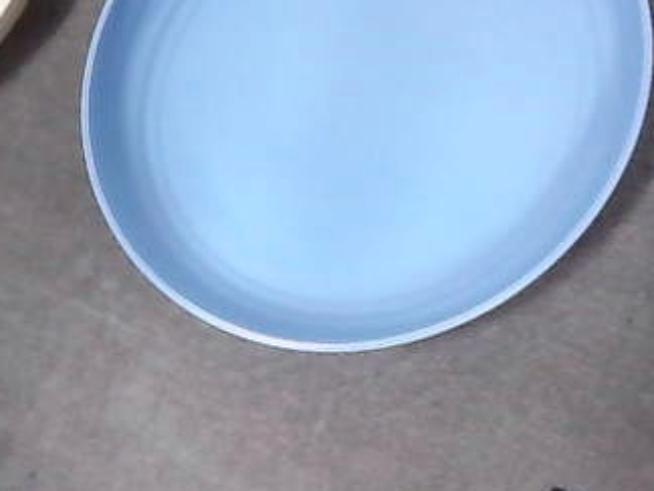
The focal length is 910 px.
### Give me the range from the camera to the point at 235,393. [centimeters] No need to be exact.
33 centimeters or so.

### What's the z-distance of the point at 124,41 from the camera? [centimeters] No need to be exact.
Roughly 36 centimeters from the viewpoint.

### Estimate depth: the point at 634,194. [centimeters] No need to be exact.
About 31 centimeters.

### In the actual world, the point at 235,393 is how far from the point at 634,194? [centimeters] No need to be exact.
That's roughly 15 centimeters.

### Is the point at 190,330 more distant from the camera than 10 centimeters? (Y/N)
Y

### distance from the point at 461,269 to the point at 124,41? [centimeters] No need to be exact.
Best guess: 16 centimeters.

